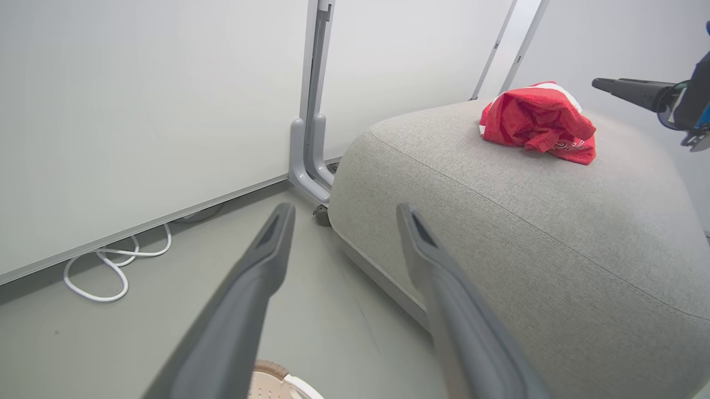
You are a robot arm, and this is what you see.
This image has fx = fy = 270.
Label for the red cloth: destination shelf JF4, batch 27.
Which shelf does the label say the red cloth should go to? The label says it should go to shelf JF4.
the point at (340, 381) or the point at (75, 52) nearer to camera The point at (75, 52)
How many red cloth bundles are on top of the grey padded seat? Just one
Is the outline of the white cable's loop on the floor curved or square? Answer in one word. Curved
is the point at (538, 189) further away than 50 centimetres from cam
Write 1 for yes and 0 for no. 0
Depth reading at the grey metal post at (310, 111) in cm? No need to be exact. 74 centimetres
How far from the camera would you say the point at (375, 353) is in cm? No need to be exact. 50 centimetres
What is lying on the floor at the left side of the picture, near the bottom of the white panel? A white cable
